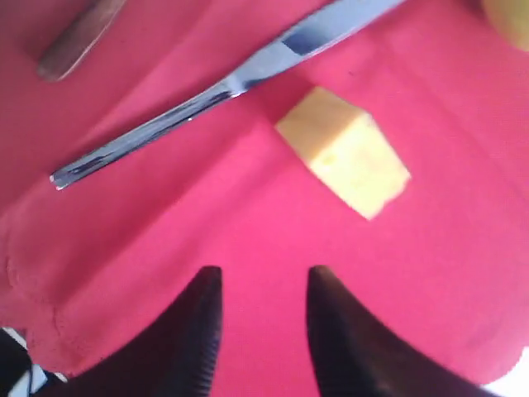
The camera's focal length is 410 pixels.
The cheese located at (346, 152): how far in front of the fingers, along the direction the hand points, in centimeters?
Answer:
7.2 centimeters
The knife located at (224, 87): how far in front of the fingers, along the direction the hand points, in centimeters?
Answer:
11.5 centimeters
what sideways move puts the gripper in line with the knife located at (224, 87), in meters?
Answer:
0.020 meters to the left
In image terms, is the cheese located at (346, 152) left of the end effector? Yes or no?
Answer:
no
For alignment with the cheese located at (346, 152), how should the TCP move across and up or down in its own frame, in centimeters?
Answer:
3.6 centimeters to the right and 2.3 centimeters up
